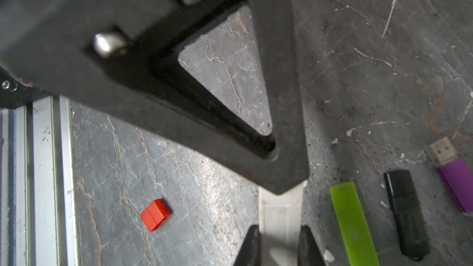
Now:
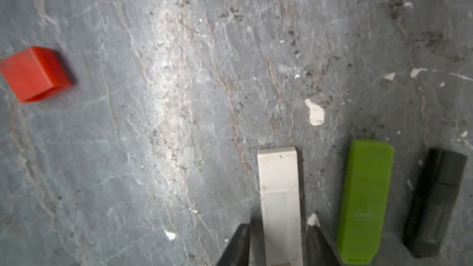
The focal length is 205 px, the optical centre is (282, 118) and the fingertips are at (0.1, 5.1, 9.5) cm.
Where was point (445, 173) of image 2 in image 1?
[397, 187]
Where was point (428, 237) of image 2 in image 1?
[412, 239]
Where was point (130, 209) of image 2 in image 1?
out of view
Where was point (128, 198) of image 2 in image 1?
out of view
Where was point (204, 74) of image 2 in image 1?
[233, 182]
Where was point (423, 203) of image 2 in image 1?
[395, 214]
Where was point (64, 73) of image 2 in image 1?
[166, 208]
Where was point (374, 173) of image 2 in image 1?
[348, 204]
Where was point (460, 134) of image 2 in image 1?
[399, 157]
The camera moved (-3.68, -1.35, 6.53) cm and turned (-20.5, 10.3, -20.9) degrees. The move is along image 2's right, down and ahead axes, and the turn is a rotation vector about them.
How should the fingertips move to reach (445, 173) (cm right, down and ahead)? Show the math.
Same point in image 1: (397, 187)
Lens distortion: small
With the camera's turn undone = (397, 187) rotated by (20.5, -10.3, 20.9) degrees = (332, 135)
Disparity in x = 332 − 445 = -113 px
Pixels from centre = 332 − 282 = 50 px
Depth = (focal length × move right − pixels from centre × move ahead) / disparity = (205 × (-3.68) − 50 × 6.53) / (-113) = (-754.4 − 326.5) / (-113) = -1080.9 / (-113) = 9.6 cm
Right of the camera ≈ 7.6 cm
Down from the camera ≈ 2.4 cm
From the fingertips = (right, down, depth) − fingertips = (7.6, 2.4, 9.6) − (0.1, 5.1, 9.5) = (7.5, -2.7, 0.1) cm
Would the fingertips close on that exact spot? no
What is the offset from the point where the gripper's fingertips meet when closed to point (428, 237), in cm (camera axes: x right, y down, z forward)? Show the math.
Same point in image 1: (412, 239)
Lens distortion: small
With the camera's turn undone = (412, 239) rotated by (20.5, -10.3, 20.9) degrees = (323, 174)
Disparity in x = 323 − 428 = -105 px
Pixels from centre = 323 − 282 = 41 px
Depth = (focal length × move right − pixels from centre × move ahead) / disparity = (205 × (-3.68) − 41 × 6.53) / (-105) = (-754.4 − 267.73) / (-105) = -1022.13 / (-105) = 9.7 cm
Right of the camera ≈ 7.0 cm
Down from the camera ≈ 5.3 cm
From the fingertips = (right, down, depth) − fingertips = (7.0, 5.3, 9.7) − (0.1, 5.1, 9.5) = (6.9, 0.2, 0.2) cm
Would the fingertips close on that exact spot? no
